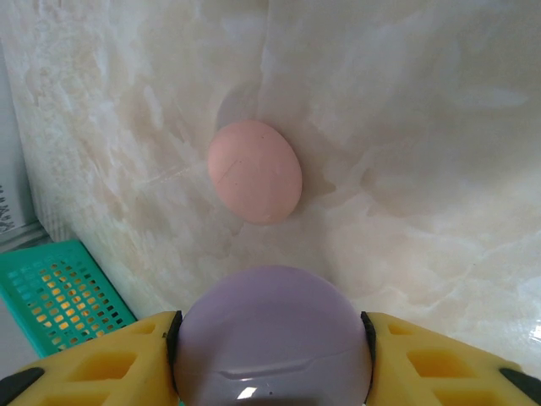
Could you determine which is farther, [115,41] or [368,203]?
[115,41]

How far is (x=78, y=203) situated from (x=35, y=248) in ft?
0.318

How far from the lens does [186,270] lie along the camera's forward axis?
0.276 metres

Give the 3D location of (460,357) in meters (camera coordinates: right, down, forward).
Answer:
(0.039, 0.031, 0.068)

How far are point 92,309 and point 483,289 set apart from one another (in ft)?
1.443

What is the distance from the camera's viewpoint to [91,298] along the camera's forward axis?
0.429 metres

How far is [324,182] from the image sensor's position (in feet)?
0.470

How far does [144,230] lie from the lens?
0.297 m

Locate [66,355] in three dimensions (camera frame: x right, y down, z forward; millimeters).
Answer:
(-43, 31, 69)

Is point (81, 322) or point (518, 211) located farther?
point (81, 322)

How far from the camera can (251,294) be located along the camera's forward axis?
0.077 meters

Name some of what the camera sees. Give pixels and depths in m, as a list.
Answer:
- round light-purple charging case (272, 334): 0.072 m
- pale pink round case (254, 169): 0.139 m

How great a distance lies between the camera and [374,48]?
0.350 feet

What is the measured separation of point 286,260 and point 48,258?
385 mm

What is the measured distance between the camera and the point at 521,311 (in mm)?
112

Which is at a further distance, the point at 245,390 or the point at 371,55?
the point at 371,55

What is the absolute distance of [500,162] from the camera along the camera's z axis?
9.7cm
